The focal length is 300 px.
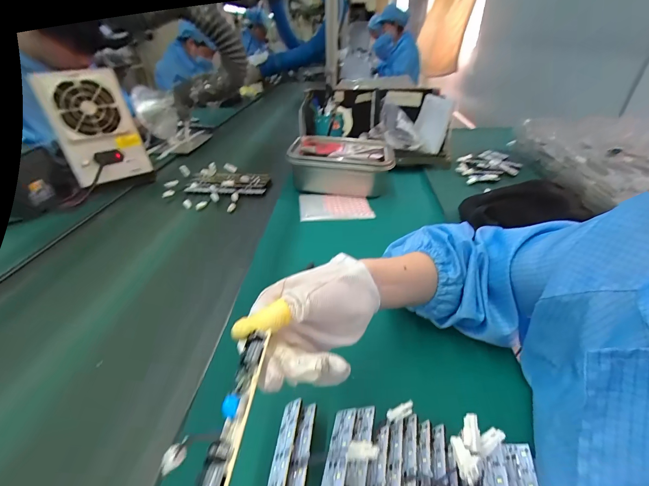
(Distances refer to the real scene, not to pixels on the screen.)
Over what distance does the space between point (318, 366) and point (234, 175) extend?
0.69m

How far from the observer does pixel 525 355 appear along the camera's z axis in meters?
0.32

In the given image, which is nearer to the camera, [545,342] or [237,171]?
[545,342]

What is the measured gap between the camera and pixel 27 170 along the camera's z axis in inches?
27.01

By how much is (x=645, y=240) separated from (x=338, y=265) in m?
0.22

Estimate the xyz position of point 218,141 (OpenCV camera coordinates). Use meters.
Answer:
(-0.335, -0.323, 0.958)

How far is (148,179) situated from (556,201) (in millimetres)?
908

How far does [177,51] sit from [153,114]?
3.909ft

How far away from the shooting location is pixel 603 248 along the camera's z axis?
233 mm

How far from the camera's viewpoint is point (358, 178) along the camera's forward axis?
665 millimetres

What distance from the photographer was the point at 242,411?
15.4 centimetres

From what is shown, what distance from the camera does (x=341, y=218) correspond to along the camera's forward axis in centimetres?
62.4

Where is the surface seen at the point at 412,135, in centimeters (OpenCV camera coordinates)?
(26.5, -32.4, 91.3)

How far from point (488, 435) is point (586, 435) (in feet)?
0.26

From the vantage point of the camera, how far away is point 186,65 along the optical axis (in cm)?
192.6

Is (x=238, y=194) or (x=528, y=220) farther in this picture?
(x=238, y=194)

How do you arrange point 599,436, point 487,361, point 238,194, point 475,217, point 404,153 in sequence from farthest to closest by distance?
point 404,153 > point 238,194 > point 475,217 > point 487,361 > point 599,436

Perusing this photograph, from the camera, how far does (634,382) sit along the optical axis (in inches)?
6.64

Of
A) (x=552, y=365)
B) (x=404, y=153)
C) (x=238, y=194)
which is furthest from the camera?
(x=404, y=153)

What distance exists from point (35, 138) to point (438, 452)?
1442 mm

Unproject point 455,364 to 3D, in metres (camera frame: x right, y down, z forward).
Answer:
(0.166, 0.153, 0.381)

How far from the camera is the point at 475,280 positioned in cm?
33.8

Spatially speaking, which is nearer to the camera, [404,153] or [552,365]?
[552,365]
